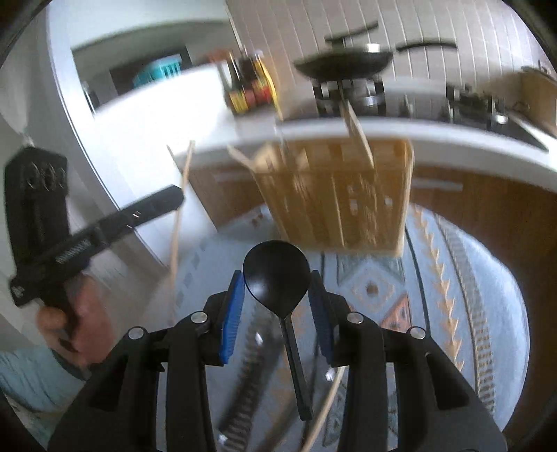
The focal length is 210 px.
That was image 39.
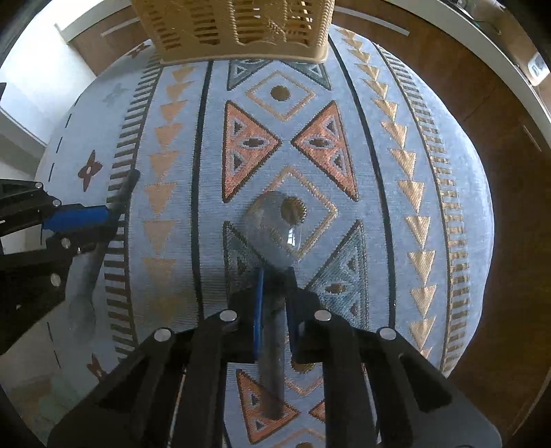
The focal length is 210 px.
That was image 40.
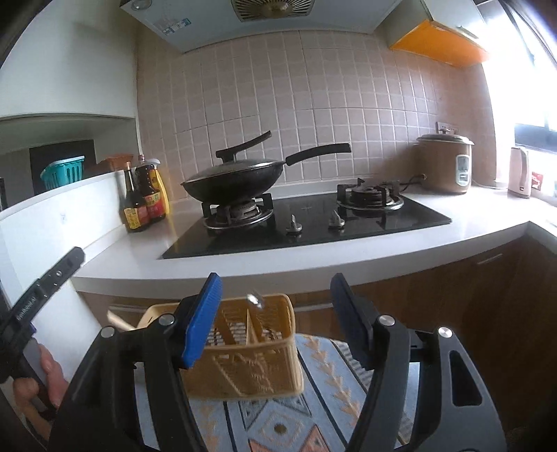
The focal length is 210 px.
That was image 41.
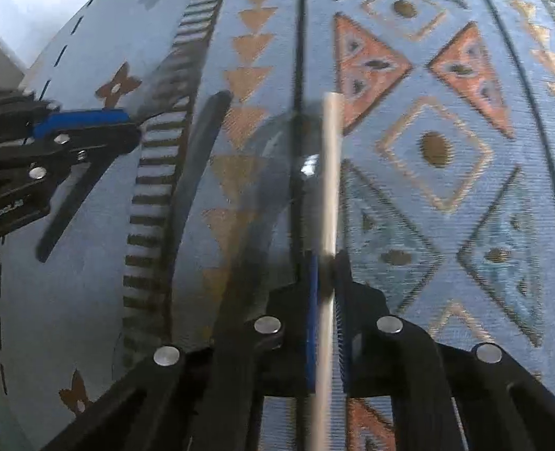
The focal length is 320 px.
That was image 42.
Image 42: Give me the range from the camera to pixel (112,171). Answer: 17.3 cm
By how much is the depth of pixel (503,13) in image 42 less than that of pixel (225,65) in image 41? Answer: 57.6 cm
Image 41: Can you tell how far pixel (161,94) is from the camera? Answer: 75.2 cm
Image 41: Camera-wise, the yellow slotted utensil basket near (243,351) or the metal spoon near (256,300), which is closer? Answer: The yellow slotted utensil basket
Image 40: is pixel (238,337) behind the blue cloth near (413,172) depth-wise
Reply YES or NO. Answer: NO
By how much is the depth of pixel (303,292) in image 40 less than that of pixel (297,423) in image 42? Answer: 2.5 cm
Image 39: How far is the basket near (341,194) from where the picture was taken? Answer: 23.0 cm
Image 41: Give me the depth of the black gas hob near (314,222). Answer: 54.0 cm
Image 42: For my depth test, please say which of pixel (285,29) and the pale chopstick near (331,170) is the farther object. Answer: Pixel (285,29)
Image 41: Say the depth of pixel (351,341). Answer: 7.5 cm
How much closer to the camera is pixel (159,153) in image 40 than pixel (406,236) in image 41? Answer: 25.5 cm
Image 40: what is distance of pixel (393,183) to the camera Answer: 14.1 cm
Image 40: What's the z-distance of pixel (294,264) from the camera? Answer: 13.3 cm
